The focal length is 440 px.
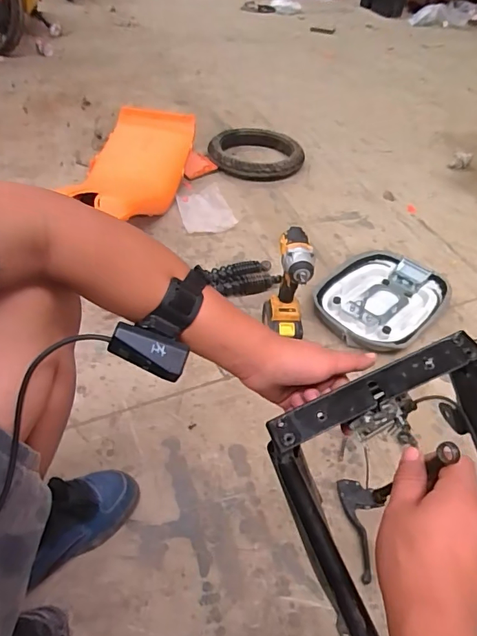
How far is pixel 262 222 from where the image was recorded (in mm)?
1390

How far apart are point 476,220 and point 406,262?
0.48 meters

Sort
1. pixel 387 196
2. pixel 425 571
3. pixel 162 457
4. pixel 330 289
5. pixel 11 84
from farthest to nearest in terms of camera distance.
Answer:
pixel 11 84 > pixel 387 196 > pixel 330 289 > pixel 162 457 > pixel 425 571

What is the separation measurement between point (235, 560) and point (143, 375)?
1.286 feet

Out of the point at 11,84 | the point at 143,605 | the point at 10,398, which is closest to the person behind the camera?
the point at 10,398

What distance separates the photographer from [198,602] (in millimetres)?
639

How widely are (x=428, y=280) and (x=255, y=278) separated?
1.543 ft

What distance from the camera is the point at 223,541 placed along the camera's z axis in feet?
2.31

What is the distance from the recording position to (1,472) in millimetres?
389

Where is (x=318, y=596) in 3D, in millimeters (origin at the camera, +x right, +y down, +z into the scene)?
(119, 416, 658)

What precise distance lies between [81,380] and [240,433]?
0.34 metres

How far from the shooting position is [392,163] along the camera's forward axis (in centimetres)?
176.7

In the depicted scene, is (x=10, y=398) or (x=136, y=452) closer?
(x=10, y=398)

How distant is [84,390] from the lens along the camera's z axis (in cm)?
88.8

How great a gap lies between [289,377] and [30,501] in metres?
0.28

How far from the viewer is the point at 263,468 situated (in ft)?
2.63

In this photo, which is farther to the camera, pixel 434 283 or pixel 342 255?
pixel 342 255

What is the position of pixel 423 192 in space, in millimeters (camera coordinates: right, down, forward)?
(681, -462, 1625)

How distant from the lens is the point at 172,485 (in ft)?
2.52

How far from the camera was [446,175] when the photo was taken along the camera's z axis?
5.806 ft

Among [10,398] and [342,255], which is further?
[342,255]

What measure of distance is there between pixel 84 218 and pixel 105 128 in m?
1.61

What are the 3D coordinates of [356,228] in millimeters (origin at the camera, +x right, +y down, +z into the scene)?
(383, -291, 1431)
